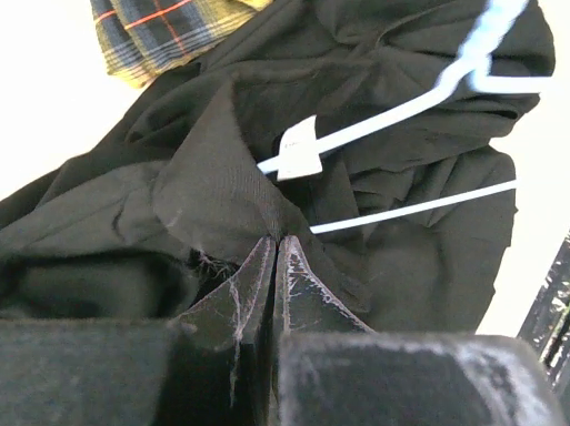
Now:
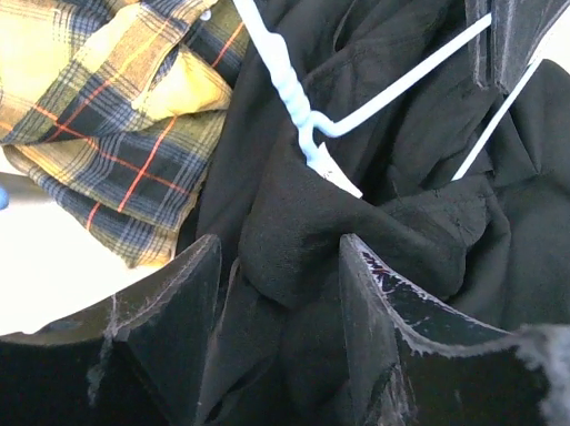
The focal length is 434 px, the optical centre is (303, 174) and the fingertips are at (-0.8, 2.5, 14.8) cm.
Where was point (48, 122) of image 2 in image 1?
out of view
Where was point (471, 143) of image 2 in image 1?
[406, 174]
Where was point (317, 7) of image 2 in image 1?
out of view
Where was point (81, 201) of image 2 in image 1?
[103, 0]
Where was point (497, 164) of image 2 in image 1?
[407, 199]
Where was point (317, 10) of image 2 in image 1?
out of view
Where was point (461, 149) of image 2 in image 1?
[396, 171]
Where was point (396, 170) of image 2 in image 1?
[343, 164]
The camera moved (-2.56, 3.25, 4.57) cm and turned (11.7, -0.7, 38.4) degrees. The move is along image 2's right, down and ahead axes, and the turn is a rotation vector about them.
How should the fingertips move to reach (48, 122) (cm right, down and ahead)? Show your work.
Match in image 1: out of view, so can't triangulate
Estimated depth: about 25.1 cm
Right of the camera: about -14.9 cm
Down from the camera: about -3.1 cm
Offset = (right, down, depth) - fingertips = (-14.9, -3.1, 25.1) - (-0.8, 2.5, 14.8) = (-14.1, -5.6, 10.3) cm
Would the fingertips close on that exact spot? no
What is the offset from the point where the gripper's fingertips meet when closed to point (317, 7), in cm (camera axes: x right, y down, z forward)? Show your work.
Match in image 1: out of view, so can't triangulate
Estimated depth: about 27.2 cm
Right of the camera = (x - centre x) * depth / focal length = (317 - 303) * 27.2 / 434 = 0.9 cm
Down from the camera = (y - centre y) * depth / focal length = (7 - 174) * 27.2 / 434 = -10.5 cm
Offset = (right, down, depth) - fingertips = (0.9, -10.5, 27.2) - (-0.8, 2.5, 14.8) = (1.7, -13.0, 12.4) cm
Would the fingertips close on that exact spot? no
